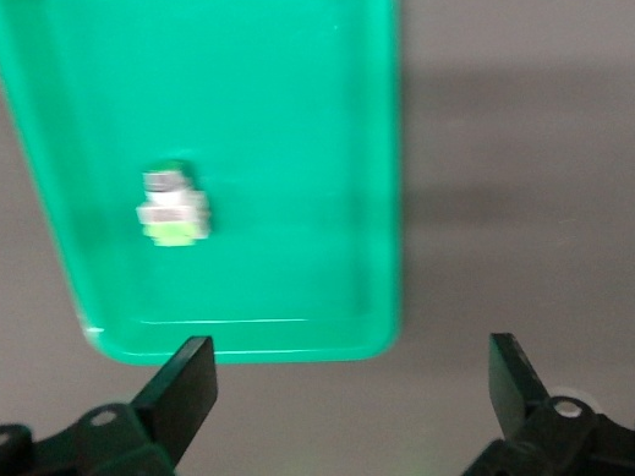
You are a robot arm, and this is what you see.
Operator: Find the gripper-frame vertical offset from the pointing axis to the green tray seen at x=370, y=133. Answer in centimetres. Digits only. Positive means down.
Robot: -8.5
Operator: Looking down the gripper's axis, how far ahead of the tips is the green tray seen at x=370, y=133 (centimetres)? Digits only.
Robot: 18.4
